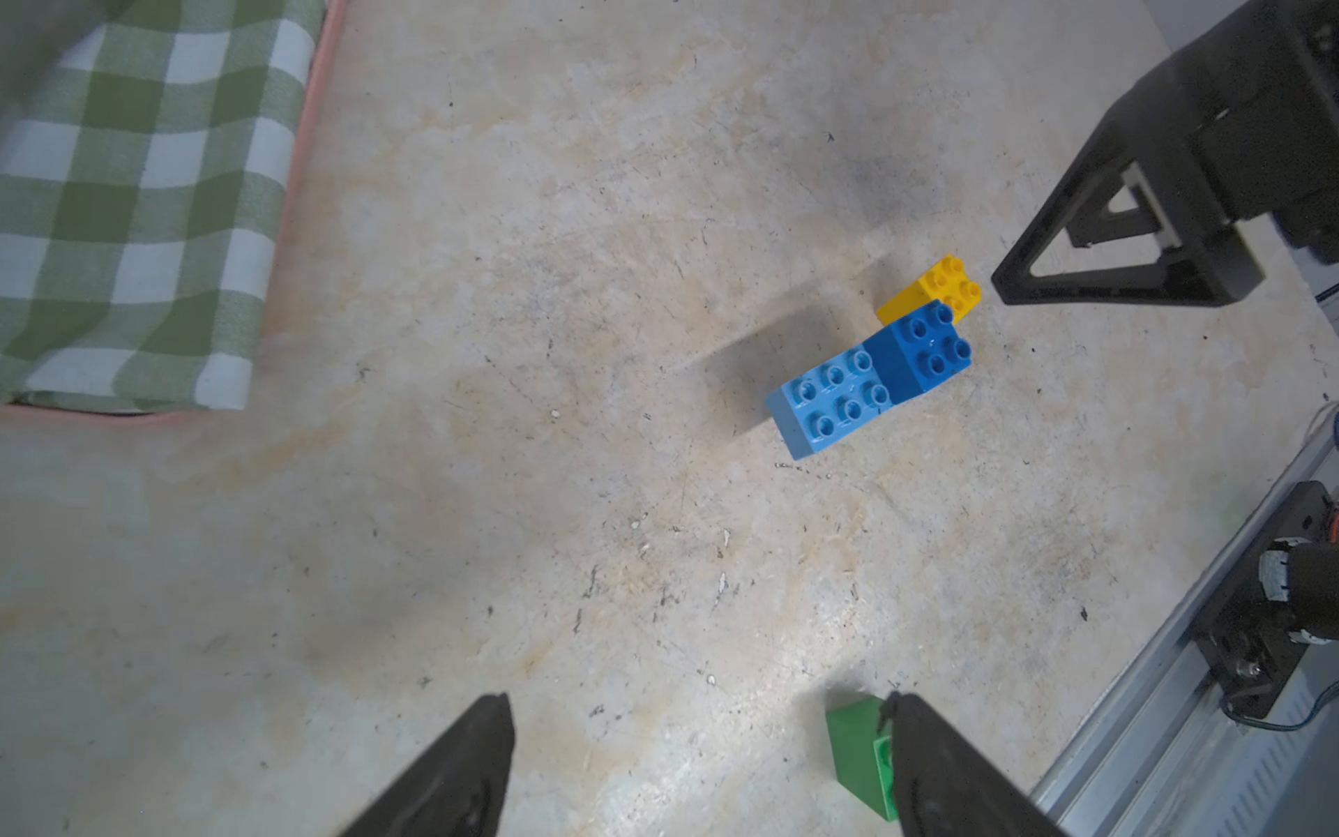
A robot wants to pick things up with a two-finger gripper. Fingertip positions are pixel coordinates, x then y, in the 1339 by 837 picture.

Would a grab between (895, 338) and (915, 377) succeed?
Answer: No

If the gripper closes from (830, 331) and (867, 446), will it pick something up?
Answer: Yes

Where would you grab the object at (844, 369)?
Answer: [[823, 335], [877, 442]]

